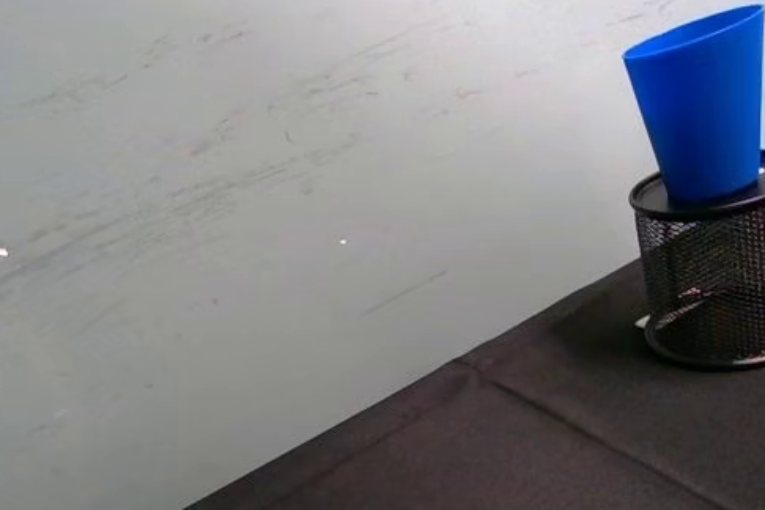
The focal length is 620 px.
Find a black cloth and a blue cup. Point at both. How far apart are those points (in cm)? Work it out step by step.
Black cloth: pixel (652, 495), depth ≈ 29.2 cm
Blue cup: pixel (698, 71), depth ≈ 29.3 cm
Gap in the image plane ≈ 20.3 cm
Depth gap = 29.3 - 29.2 = 0.1 cm
Total distance = sqrt(gap in the image plane^2 + depth gap^2) = sqrt(20.3^2 + 0.1^2) = 20.3 cm
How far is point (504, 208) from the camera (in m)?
0.751
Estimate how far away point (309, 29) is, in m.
0.620
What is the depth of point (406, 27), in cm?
64.9
